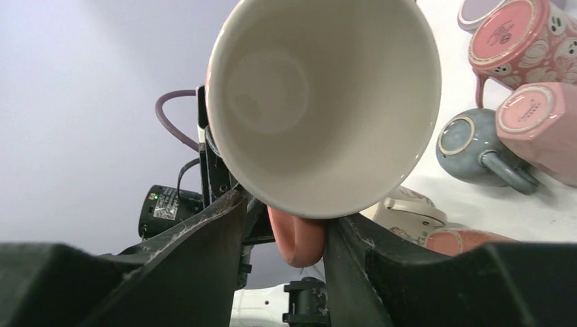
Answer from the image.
* **estimated depth of the surface at 216,63:** 83 mm
* **extra depth of the surface at 45,138 over the surface at 419,95:** 516 mm
* **the surface at 454,77 observed depth:** 531 mm
* **farthest of the surface at 248,126 and the surface at 230,176:** the surface at 230,176
* **the surface at 376,83 z-depth:** 121 mm
